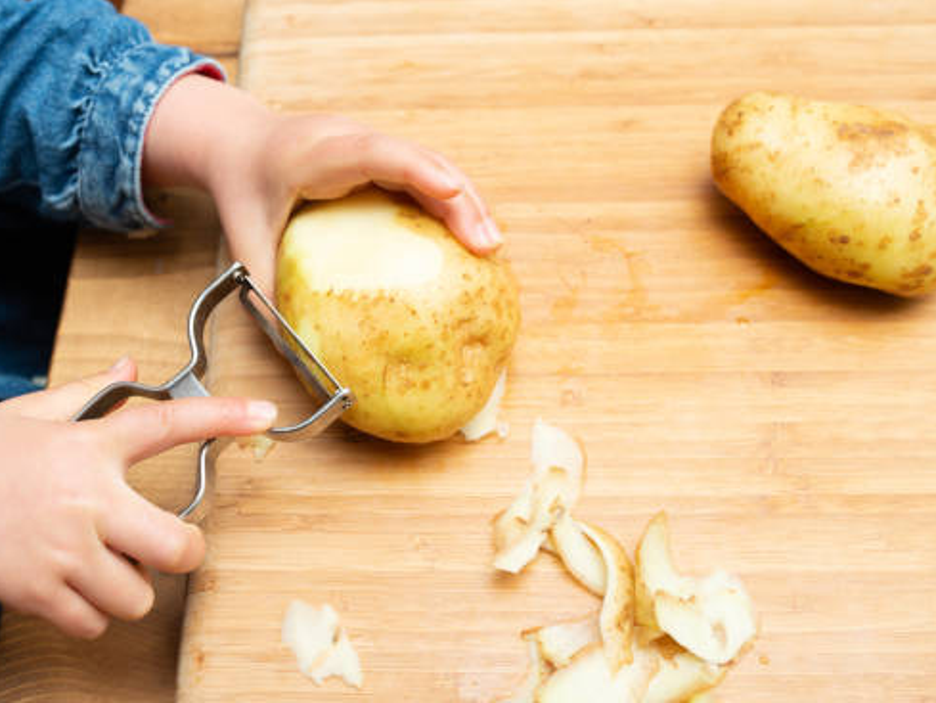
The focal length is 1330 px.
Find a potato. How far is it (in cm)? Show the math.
Pixel: (397, 313)
Edges: (307, 205), (479, 408)
Size in pixels = √((479 − 307)² + (408 − 205)²) = 266 px
Real size ≈ 8.1 cm
Distance from the camera = focal length × real size / size in pixels = 1330 × 8.1 / 266 = 40.5 cm
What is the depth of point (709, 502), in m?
0.415
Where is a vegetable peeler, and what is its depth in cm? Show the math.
Pixel: (198, 370)
Edges: (75, 420), (305, 345)
Size in pixels = √((305 − 75)² + (420 − 345)²) = 242 px
Real size ≈ 7.3 cm
Distance from the camera = focal length × real size / size in pixels = 1330 × 7.3 / 242 = 40.1 cm
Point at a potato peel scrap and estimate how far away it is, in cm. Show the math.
Pixel: (615, 598)
Edges: (605, 531), (621, 667)
Size in pixels = √((621 − 605)² + (667 − 531)²) = 137 px
Real size ≈ 4.1 cm
Distance from the camera = focal length × real size / size in pixels = 1330 × 4.1 / 137 = 39.8 cm
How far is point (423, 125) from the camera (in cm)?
48.2
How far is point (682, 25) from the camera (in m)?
0.493
